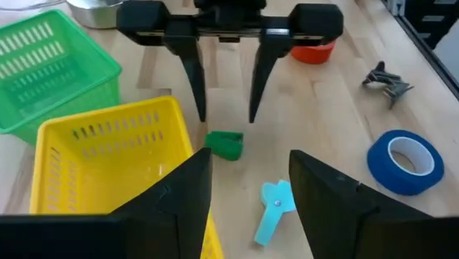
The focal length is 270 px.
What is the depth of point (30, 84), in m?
0.315
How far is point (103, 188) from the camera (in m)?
0.242
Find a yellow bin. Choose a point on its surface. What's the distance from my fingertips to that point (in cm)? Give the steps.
Where the fingertips would meet: at (251, 160), depth ≈ 11.0 cm
Yellow bin: at (91, 177), depth ≈ 24.8 cm
Forward = object depth − fingertip depth = 24.8 − 11.0 = 13.8 cm
Right of the fingertips ≈ -13.8 cm
Down from the fingertips ≈ 4.1 cm
Total distance = √(forward² + right² + down²) = √(13.8² + (-13.8)² + 4.1²) = 19.9 cm
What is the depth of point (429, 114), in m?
0.321
